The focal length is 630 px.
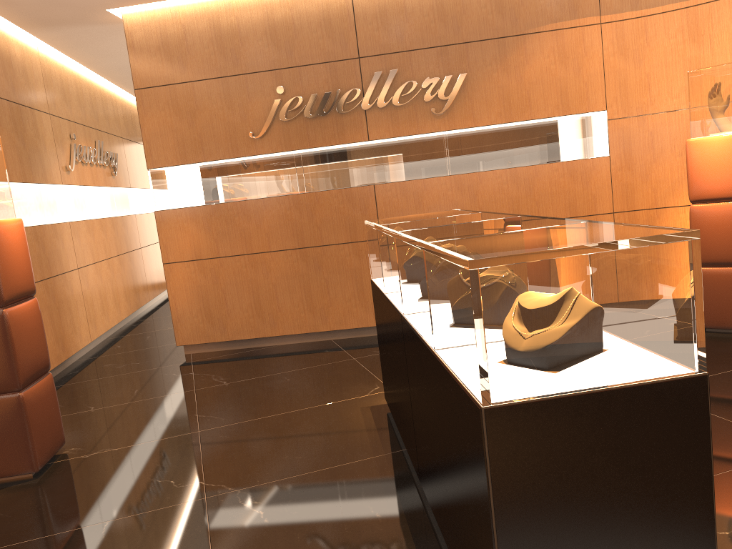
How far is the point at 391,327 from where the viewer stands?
10.7 ft

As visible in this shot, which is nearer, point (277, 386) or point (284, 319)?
point (277, 386)

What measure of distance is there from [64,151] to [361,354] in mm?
4145

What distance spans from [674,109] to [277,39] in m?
3.58

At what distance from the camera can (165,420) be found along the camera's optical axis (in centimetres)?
441

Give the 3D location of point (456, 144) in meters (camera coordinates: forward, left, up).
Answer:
(5.81, -0.83, 1.19)

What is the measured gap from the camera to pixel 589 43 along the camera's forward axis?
5587mm

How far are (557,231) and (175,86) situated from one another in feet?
16.1

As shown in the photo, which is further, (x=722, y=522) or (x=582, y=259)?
(x=722, y=522)

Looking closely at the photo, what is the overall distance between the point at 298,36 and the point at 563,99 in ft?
8.08

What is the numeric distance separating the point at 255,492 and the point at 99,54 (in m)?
6.07

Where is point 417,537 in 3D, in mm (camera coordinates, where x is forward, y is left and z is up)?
(2581, -208, -1073)

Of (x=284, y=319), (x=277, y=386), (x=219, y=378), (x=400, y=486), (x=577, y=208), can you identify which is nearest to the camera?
(x=400, y=486)

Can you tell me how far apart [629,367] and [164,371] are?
490 cm

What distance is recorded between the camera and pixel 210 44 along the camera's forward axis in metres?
5.85

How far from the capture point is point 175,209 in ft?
20.0

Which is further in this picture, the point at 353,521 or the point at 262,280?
the point at 262,280

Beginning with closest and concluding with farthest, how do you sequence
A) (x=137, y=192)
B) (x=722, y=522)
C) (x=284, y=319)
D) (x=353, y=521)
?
(x=722, y=522), (x=353, y=521), (x=284, y=319), (x=137, y=192)

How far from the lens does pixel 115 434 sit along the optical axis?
426cm

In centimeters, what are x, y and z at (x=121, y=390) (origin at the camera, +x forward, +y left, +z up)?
(531, 204, -97)

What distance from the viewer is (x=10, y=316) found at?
3568 millimetres

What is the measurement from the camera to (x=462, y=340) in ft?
5.61

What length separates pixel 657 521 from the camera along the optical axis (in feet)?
5.49
